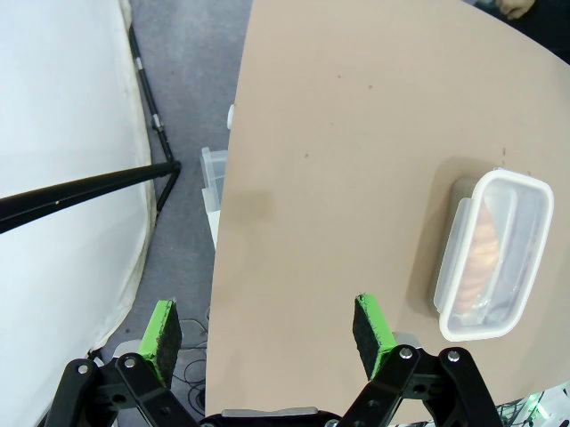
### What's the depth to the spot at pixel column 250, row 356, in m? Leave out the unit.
0.357

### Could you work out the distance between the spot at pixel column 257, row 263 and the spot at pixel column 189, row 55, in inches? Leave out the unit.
41.2

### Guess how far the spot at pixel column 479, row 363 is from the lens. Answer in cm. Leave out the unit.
39.9

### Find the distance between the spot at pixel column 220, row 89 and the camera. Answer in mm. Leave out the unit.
1110

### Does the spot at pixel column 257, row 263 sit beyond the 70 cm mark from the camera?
No.

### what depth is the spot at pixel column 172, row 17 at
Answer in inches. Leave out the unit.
40.3

